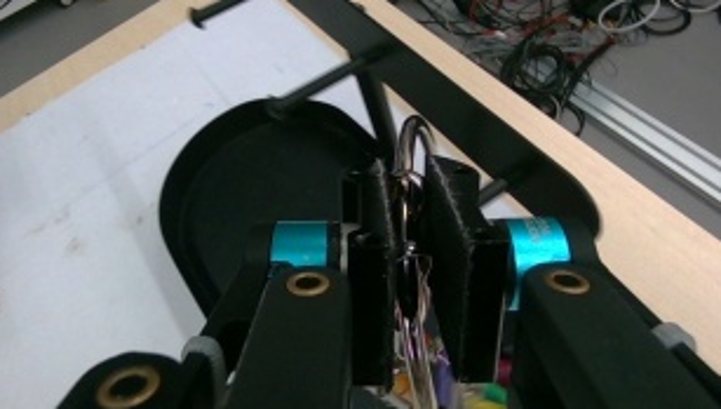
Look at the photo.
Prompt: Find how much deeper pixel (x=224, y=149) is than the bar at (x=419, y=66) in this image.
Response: Pixel (x=224, y=149) is 25.2 cm farther back.

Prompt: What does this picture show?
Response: It shows a black robotic gripper holding a shiny metal item over a table with a black tray and a black rack-like frame.

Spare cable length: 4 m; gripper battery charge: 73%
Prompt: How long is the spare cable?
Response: The spare cable is 4 m long.

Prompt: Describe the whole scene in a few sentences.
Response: A black two-jawed gripper with shiny teal parts holds a metallic item with a curved top above a table. Behind it are a black rounded tray and a black frame with rods, resting on a white surface with a pale wooden border. Tangled cables lie in the background at the upper right, and some colourful items peek out below the jaws.

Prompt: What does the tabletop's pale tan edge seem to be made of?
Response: Light-coloured wood

